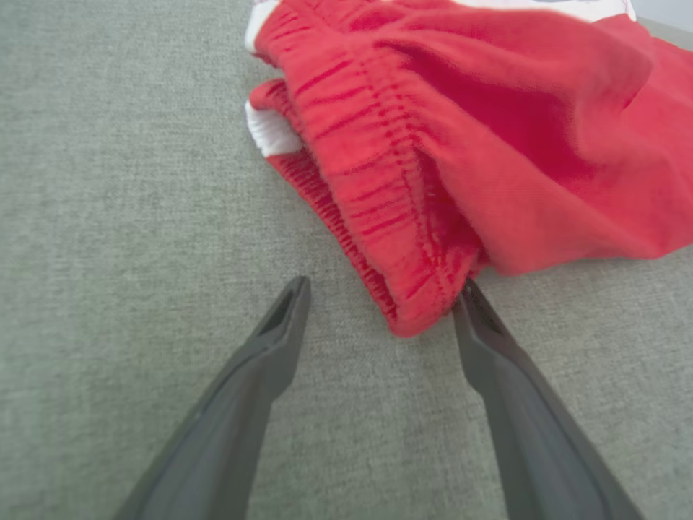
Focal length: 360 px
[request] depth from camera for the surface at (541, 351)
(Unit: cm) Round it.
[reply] 10 centimetres.
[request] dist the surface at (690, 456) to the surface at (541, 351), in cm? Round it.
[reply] Around 6 centimetres, point to point.
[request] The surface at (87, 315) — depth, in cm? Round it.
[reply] The camera is 9 centimetres from the surface at (87, 315).
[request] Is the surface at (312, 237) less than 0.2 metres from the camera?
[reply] Yes.
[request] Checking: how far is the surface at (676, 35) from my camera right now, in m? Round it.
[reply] Somewhere near 0.24 metres.
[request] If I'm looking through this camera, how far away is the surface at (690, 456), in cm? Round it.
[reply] The depth is 10 centimetres.
